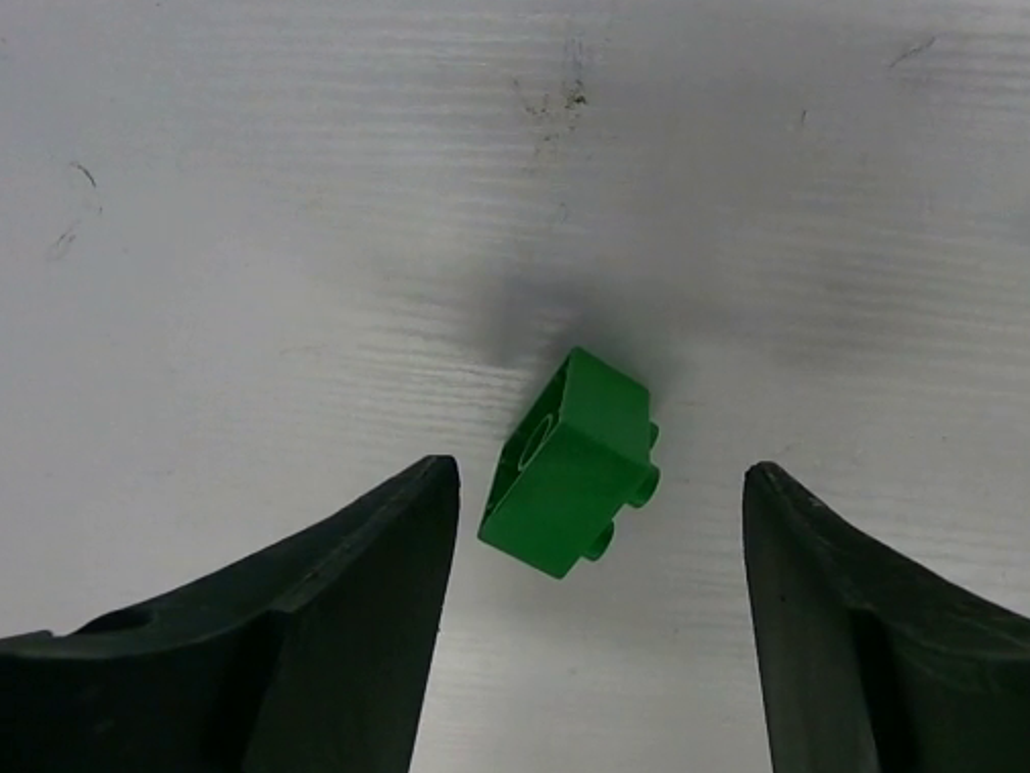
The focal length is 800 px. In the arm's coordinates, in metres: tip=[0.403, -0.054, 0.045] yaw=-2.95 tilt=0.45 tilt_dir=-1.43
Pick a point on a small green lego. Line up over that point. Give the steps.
Small green lego: pixel (576, 459)
Going straight down, the gripper lands at: (595, 476)
Offset right in the image: about -0.004 m
Offset up in the image: about 0.007 m
Image right, in the arm's axes = (cos(yaw), sin(yaw)) = (cos(-2.95), sin(-2.95)) = (-0.982, -0.190)
Image up, in the arm's axes = (-sin(yaw), cos(yaw)) = (0.190, -0.982)
Move = offset right * image right + offset up * image up = -0.004 * (-0.982, -0.190) + 0.007 * (0.190, -0.982) = (0.005, -0.006) m
Goal = tip + move = (0.403, -0.054) + (0.005, -0.006) = (0.408, -0.060) m
Length of the move = sqrt(0.005^2 + (-0.006)^2) = 0.008 m
Lined up before the move (within 0.02 m)? 0.008 < 0.02, so yes
